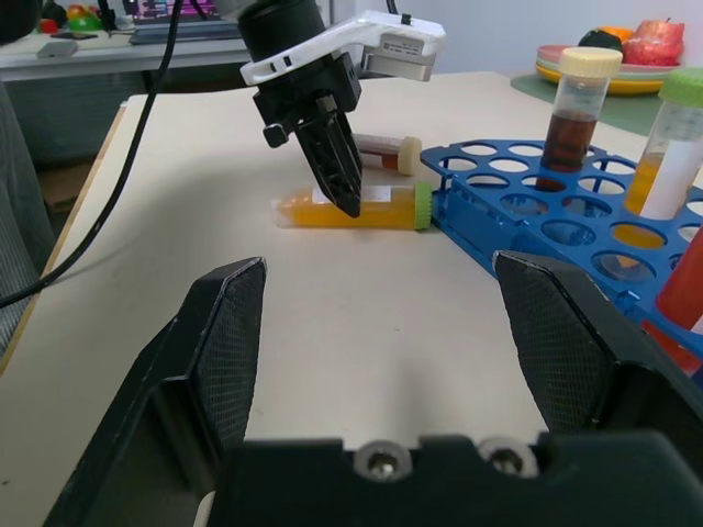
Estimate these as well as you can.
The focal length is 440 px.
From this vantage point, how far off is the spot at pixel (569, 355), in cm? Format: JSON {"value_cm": 7.1}
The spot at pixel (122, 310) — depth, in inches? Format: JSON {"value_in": 9.7}
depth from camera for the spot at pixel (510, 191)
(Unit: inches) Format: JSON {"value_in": 10.5}
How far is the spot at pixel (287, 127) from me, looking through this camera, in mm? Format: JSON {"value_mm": 270}
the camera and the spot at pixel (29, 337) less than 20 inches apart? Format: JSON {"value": true}
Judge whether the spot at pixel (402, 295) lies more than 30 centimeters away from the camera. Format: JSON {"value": false}
